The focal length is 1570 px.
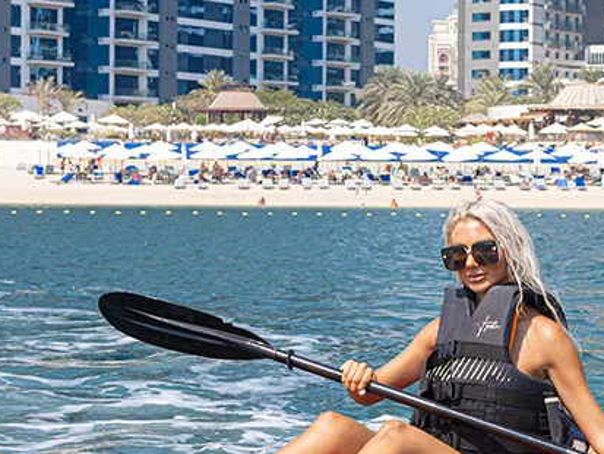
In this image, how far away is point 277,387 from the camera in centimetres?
1580

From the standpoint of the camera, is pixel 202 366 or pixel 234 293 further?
pixel 234 293

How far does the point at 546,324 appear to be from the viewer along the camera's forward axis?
7080 mm

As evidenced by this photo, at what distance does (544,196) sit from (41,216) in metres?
20.6

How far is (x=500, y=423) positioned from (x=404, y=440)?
470 mm

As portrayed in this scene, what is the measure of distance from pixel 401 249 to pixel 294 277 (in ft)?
28.9

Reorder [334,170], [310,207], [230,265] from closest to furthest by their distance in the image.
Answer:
[230,265]
[310,207]
[334,170]

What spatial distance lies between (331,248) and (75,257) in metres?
6.59

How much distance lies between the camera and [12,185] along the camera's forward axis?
6822 centimetres

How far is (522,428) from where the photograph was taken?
291 inches

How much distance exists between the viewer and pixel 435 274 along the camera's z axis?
30585mm

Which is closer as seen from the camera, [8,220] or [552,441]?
[552,441]

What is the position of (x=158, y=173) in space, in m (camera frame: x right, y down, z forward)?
(-6.21, -2.33, 69.70)

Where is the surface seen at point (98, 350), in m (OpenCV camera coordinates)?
(-2.33, 1.43, 18.53)

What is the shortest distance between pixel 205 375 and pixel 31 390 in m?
1.95

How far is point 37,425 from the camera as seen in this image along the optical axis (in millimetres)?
13334

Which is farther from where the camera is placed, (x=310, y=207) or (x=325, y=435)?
(x=310, y=207)

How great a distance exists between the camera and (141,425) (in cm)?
1338

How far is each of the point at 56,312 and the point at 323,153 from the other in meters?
41.2

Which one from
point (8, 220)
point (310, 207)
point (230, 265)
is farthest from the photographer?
point (310, 207)

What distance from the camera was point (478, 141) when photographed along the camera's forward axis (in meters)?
78.0

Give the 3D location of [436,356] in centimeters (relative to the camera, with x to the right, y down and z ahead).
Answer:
(64, 62, 746)

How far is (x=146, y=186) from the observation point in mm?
66515
